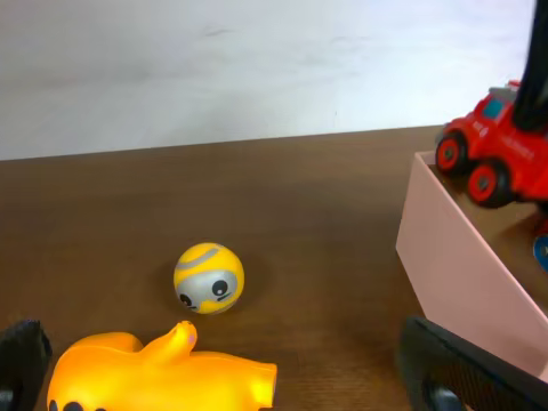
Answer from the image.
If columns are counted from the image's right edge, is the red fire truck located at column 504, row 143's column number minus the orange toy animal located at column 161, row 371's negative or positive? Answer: Negative
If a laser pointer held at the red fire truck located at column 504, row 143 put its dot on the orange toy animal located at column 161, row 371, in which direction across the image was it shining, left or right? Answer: Left
